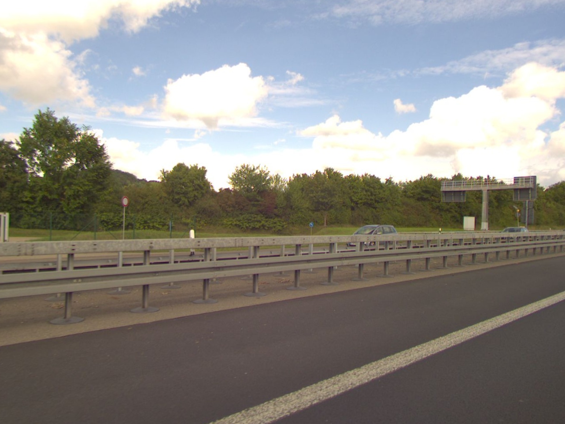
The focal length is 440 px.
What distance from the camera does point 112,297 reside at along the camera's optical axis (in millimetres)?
8646

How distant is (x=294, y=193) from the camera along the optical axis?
263 ft

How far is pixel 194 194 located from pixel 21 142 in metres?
32.5

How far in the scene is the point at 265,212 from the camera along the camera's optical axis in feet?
253

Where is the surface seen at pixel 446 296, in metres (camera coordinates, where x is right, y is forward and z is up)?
(3.35, 9.29, -1.68)

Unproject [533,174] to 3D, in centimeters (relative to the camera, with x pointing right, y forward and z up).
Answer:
(3715, 6905, 534)

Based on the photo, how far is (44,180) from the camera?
130 ft

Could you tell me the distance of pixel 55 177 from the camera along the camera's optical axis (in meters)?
44.6

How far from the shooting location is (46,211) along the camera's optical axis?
1625 inches

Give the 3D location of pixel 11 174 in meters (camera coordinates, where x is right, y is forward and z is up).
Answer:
(-25.71, 39.37, 3.42)

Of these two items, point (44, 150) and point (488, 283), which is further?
point (44, 150)

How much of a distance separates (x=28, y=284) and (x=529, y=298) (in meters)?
9.33

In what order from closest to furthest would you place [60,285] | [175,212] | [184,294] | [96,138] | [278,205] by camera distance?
[60,285]
[184,294]
[96,138]
[175,212]
[278,205]

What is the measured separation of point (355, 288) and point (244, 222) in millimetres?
63159

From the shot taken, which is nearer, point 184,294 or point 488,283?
point 184,294

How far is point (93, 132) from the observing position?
44.6 m

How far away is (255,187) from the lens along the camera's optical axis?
247 feet

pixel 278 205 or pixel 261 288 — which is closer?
pixel 261 288

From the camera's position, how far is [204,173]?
238 feet

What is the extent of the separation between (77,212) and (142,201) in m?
23.0

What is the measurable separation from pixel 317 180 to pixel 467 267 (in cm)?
4494

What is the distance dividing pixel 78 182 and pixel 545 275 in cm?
4018

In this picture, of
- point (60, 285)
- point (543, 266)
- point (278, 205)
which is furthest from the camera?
point (278, 205)
